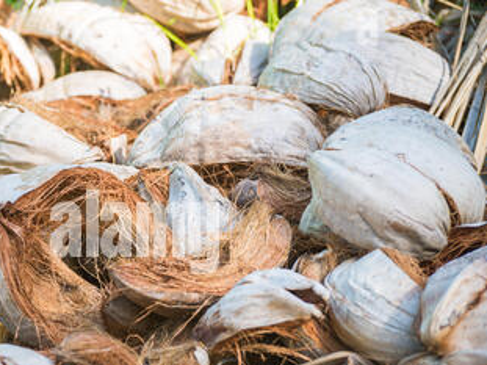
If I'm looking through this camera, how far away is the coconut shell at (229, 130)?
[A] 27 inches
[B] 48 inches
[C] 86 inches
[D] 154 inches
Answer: B
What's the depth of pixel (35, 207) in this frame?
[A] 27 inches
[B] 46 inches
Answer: B
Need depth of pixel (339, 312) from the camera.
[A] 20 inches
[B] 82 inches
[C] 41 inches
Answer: C
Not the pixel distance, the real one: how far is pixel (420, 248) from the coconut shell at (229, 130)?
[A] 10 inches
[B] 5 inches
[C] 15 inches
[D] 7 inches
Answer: A
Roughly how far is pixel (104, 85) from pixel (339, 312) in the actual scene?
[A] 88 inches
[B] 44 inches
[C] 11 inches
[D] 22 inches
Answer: D
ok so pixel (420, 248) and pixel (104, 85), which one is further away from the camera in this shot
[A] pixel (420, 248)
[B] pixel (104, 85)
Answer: B
